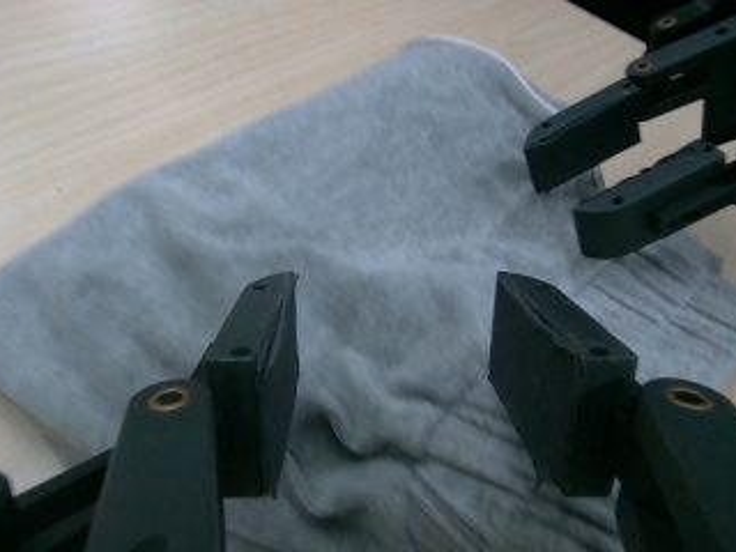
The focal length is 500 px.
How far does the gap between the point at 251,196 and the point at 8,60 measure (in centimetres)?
14.8

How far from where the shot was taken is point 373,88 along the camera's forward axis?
0.687 feet

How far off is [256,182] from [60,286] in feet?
0.23

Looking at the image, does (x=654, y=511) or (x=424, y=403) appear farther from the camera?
(x=424, y=403)

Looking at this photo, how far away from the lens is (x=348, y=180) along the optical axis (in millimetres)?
187

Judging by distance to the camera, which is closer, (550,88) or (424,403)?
(424,403)

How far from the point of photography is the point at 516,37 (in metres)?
0.36

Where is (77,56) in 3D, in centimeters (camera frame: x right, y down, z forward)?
(-13.8, -10.4, 23.2)

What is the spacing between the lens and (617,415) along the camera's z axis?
0.235 ft

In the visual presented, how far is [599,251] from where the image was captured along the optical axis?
154 millimetres

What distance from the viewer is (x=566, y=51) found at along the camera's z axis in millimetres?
366

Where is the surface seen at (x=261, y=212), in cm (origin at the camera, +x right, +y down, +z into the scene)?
(-3.6, -2.1, 16.9)

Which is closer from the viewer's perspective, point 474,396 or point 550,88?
point 474,396

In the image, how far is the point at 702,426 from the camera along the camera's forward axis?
61mm

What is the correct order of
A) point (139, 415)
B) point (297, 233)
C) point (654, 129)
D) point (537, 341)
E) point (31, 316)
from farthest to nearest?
1. point (654, 129)
2. point (297, 233)
3. point (31, 316)
4. point (537, 341)
5. point (139, 415)

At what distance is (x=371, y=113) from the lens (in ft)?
0.67

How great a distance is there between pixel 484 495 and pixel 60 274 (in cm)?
13.0

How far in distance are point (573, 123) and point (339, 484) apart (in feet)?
0.45

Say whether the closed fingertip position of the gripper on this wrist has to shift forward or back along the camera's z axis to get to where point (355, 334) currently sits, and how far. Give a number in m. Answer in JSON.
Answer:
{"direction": "forward", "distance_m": 0.034}

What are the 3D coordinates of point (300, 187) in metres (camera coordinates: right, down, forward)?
(-0.025, -0.032, 0.180)

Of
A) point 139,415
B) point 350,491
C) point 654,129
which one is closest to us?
point 139,415

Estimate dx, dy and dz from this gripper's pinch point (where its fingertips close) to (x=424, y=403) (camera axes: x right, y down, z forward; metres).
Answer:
(0.008, 0.026, 0.018)

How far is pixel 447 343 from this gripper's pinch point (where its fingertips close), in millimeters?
37

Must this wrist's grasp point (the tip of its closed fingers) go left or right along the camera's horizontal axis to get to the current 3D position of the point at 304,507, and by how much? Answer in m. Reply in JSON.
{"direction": "left", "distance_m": 0.021}

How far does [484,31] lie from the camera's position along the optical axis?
354 millimetres

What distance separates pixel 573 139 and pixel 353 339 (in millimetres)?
102

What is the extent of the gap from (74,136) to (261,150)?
0.273 ft
